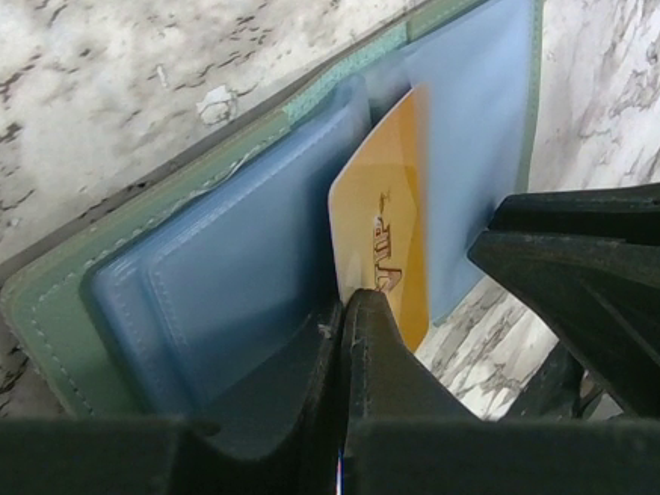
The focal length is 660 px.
pixel [284, 293] z-depth = 0.14 meters.
pixel [150, 112] → pixel [595, 171] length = 0.24 meters.
camera proximity pixel [150, 112] vs pixel [595, 171] = Pixel [150, 112].
